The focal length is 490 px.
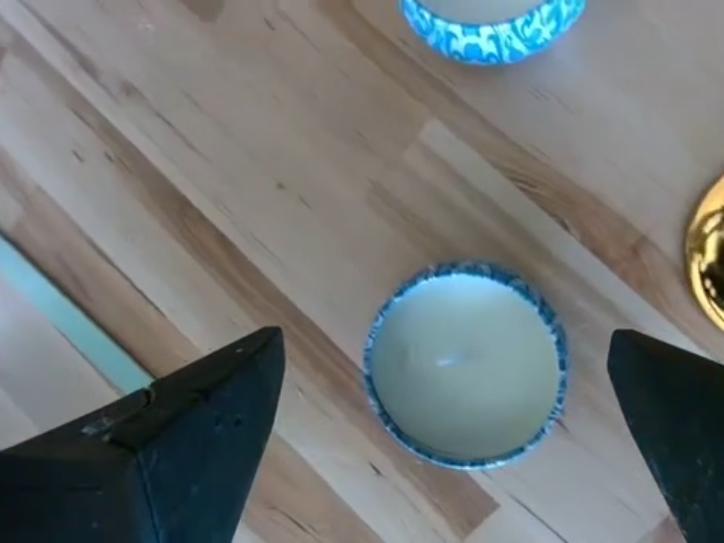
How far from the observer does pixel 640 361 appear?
0.090m

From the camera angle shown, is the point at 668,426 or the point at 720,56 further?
the point at 720,56

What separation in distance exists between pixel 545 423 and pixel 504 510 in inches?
2.23

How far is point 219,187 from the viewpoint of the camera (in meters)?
0.200

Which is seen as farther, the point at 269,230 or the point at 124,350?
the point at 124,350

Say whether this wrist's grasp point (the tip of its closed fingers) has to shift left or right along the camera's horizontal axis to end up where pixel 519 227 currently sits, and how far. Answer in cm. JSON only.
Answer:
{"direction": "right", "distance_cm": 3.4}

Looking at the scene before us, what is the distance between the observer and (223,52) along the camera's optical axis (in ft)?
0.642

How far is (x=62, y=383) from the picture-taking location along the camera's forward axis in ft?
0.759

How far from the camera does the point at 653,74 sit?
14.7 cm

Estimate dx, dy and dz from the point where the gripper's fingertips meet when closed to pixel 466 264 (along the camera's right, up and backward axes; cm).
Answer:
(1.1, 2.2, -3.4)

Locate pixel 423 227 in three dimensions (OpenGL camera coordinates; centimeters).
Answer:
(2.2, 1.6, -17.4)

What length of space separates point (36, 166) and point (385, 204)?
0.161 meters

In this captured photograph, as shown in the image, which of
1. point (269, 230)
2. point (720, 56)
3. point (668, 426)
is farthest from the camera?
point (269, 230)

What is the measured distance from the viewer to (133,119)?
0.692ft

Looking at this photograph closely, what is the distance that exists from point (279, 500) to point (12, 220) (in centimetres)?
17.3

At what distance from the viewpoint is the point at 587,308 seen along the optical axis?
0.158 m

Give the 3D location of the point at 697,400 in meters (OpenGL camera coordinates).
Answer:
(0.055, -0.021, -0.074)

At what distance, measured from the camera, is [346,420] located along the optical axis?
0.188 m

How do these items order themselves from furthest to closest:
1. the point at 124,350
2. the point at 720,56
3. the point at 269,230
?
1. the point at 124,350
2. the point at 269,230
3. the point at 720,56

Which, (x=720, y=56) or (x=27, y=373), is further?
(x=27, y=373)

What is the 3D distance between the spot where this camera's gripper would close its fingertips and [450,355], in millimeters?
36

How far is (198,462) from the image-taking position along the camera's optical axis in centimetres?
7.3

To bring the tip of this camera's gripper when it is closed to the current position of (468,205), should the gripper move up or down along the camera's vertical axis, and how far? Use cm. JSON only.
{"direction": "up", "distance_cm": 4.3}

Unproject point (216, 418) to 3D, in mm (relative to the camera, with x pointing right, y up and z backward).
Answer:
(-22, -23, -78)

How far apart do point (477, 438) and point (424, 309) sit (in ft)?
0.134

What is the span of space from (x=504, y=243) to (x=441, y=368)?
5.1 centimetres
